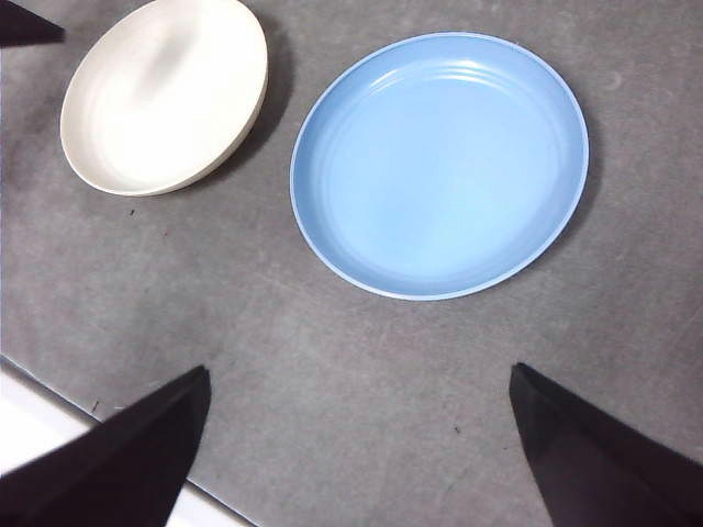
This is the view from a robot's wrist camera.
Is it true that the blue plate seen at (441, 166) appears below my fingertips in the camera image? No.
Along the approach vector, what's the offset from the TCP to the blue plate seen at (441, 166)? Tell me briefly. Approx. 25.5 cm.
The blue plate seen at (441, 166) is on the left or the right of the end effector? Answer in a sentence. It's right for the blue plate seen at (441, 166).
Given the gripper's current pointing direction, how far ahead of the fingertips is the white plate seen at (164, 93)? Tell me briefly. 36.8 cm ahead.
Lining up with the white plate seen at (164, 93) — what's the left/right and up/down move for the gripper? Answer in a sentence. Go 17.6 cm to the left and 5.1 cm up.
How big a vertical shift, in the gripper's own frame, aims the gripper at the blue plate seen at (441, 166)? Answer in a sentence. Shift 0.7 cm up to line up.
